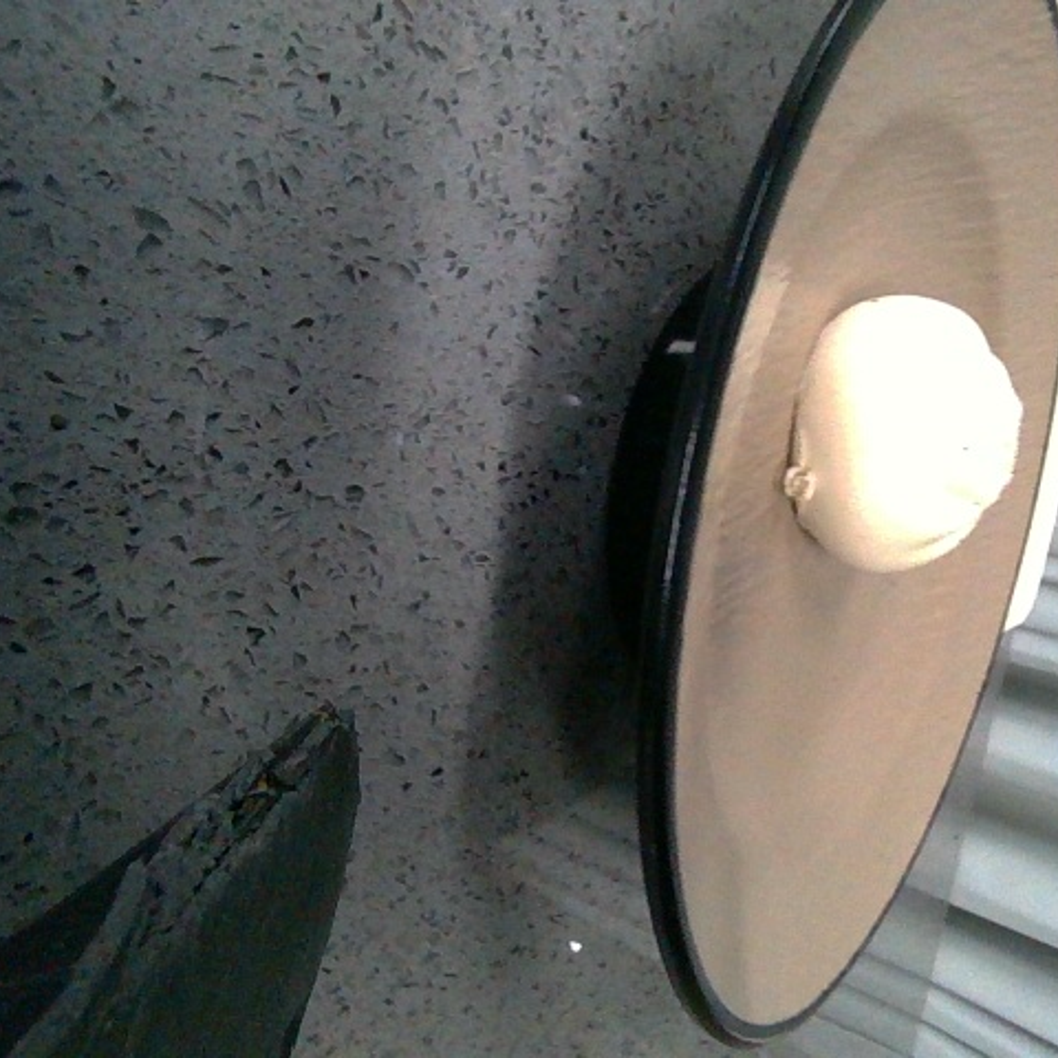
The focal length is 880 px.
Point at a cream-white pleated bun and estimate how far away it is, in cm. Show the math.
Position in the image: (907, 424)
Edges: (881, 569), (930, 300)
Apparent size = √((930 - 881)² + (569 - 300)²) = 273 px
Actual size ≈ 5.4 cm
Depth = focal length × actual size / apparent size = 880 × 5.4 / 273 = 17.4 cm
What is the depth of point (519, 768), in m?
0.167
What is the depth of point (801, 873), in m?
0.197
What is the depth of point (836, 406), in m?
0.167
